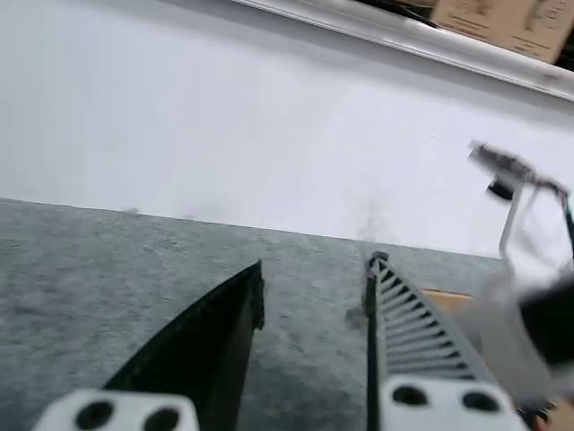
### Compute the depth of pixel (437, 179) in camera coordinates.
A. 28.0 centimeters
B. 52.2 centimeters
B

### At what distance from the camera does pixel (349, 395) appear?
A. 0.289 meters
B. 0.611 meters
A

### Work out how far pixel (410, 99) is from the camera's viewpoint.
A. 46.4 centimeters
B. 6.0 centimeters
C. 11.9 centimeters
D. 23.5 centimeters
A

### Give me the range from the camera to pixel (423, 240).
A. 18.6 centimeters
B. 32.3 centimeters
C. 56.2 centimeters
C

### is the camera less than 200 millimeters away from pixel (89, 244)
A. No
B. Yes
A

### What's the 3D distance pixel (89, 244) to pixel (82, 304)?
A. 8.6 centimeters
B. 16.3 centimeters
A

